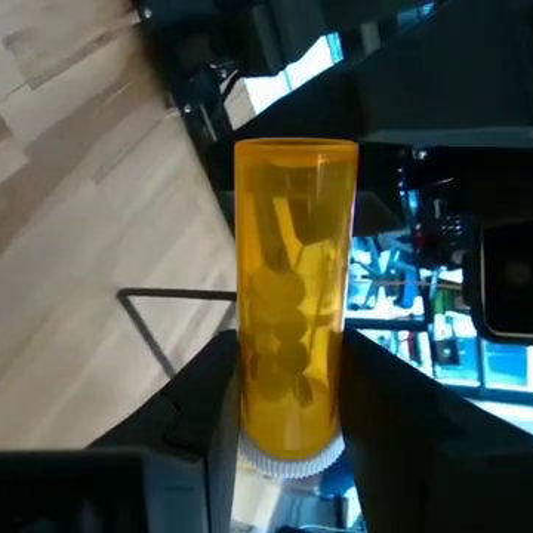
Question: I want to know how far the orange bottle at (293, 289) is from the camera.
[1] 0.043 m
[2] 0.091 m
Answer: 2

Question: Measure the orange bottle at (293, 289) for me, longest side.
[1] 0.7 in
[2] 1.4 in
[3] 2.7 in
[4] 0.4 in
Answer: 3

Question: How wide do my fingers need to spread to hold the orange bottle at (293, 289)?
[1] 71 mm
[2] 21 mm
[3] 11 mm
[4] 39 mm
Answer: 2

